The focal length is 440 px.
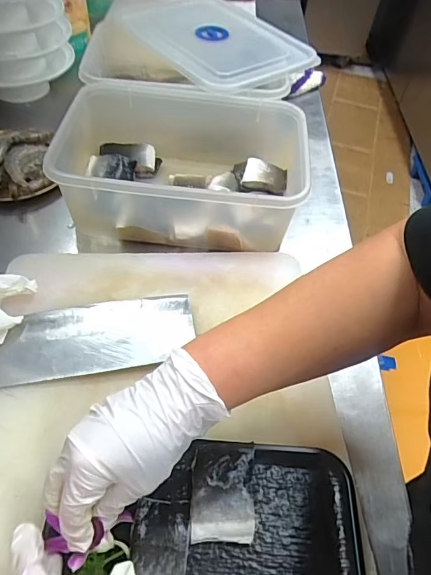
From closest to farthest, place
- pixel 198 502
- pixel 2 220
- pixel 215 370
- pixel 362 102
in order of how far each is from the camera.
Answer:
pixel 215 370, pixel 198 502, pixel 2 220, pixel 362 102

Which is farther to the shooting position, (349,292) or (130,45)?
(130,45)

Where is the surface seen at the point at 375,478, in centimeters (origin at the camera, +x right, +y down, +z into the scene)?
(15.0, 17.8, 40.7)

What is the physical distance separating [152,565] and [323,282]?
23.9 centimetres

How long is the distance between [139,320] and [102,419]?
0.553ft

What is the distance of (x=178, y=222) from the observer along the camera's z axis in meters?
0.537

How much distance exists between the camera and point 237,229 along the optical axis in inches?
21.37

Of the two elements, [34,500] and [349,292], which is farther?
[34,500]

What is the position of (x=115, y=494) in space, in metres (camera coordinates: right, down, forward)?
(-0.068, 0.140, 0.295)

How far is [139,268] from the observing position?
1.701 feet

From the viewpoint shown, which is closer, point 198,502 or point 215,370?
point 215,370

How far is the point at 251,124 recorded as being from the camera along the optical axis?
621 millimetres

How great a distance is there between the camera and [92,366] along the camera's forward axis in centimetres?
42.8

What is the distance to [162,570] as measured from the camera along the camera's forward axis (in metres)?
0.311

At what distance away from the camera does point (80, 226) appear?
56.0 centimetres

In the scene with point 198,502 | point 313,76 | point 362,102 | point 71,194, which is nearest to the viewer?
point 198,502

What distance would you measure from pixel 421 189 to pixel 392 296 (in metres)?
1.718

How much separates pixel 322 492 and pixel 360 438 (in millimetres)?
88

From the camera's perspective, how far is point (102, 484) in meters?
0.279

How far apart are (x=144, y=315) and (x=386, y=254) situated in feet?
0.812

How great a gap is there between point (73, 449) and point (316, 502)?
201 mm

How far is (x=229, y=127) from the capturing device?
63.3 cm

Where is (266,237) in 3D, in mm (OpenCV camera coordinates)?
(63, -63, 551)
